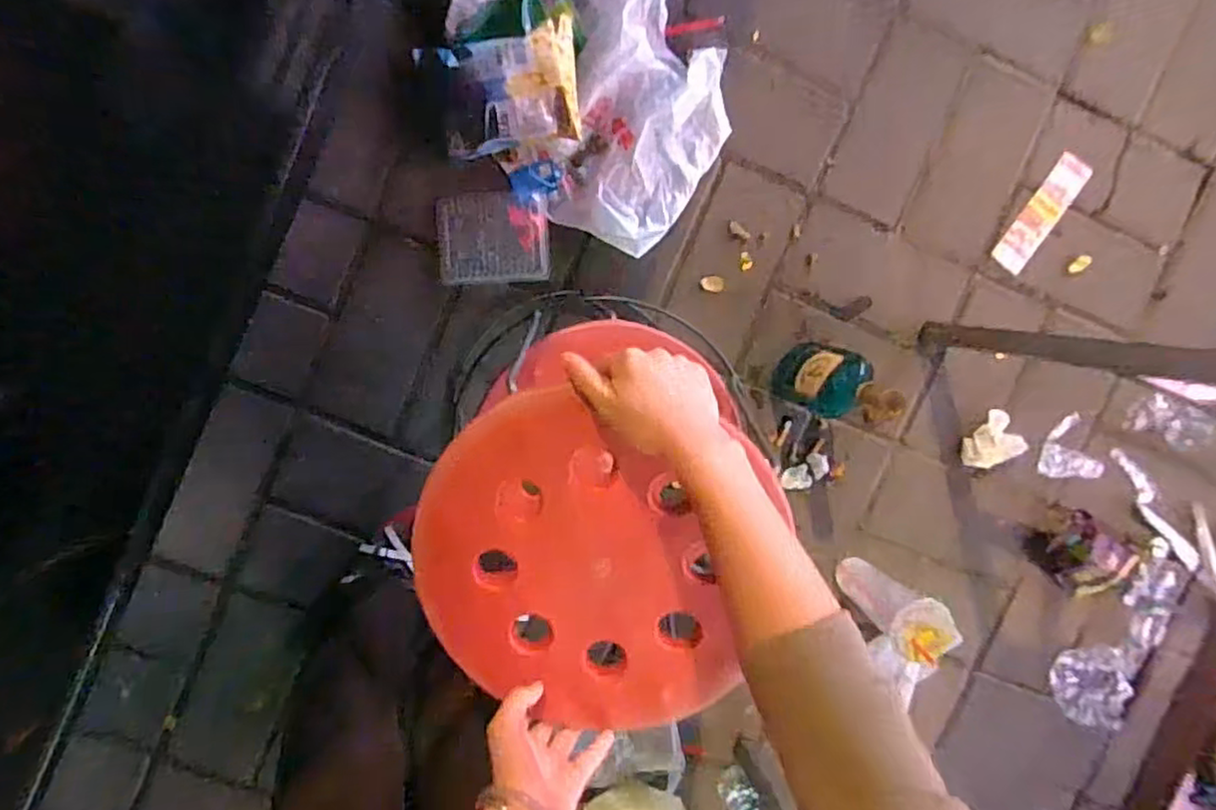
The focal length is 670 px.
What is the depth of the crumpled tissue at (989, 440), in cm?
91.2
